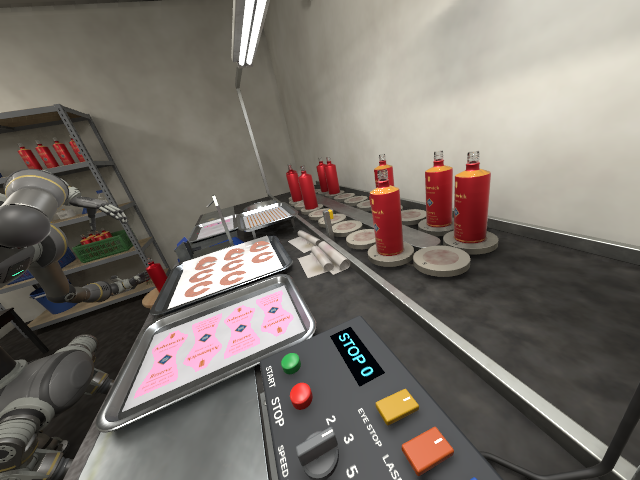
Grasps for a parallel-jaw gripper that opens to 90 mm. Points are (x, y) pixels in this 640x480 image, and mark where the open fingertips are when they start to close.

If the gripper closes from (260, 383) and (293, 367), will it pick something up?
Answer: No

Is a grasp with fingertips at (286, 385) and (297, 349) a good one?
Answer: Yes

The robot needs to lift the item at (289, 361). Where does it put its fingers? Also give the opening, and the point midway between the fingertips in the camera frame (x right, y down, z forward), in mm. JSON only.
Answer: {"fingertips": [[276, 373], [307, 357]], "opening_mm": 50, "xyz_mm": [-42, 189, 351]}

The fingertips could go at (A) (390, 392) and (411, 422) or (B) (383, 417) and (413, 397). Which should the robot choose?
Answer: A

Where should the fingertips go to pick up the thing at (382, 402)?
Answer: [[385, 390], [411, 428]]

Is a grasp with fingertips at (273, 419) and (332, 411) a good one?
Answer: No

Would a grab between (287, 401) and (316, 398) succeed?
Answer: Yes

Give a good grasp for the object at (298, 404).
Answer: [[283, 408], [319, 388]]

